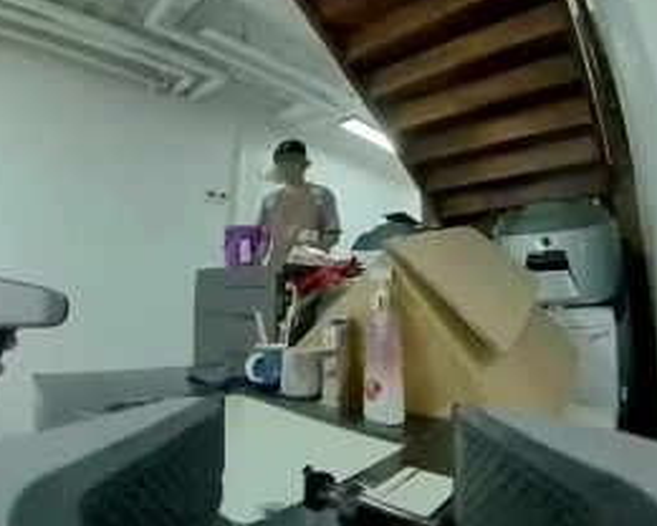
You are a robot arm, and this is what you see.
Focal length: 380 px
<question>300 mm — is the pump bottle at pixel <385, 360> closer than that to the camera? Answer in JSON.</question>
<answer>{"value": false}</answer>
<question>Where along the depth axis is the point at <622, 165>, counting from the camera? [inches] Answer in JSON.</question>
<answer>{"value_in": 74.5}</answer>
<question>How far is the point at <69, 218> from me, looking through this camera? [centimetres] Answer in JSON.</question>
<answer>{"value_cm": 215.4}</answer>
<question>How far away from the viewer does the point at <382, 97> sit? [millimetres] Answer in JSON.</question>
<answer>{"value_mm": 2125}</answer>
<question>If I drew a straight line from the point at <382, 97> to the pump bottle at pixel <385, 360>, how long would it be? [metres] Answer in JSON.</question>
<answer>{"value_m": 1.901}</answer>
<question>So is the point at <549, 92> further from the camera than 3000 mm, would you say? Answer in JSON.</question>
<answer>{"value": false}</answer>
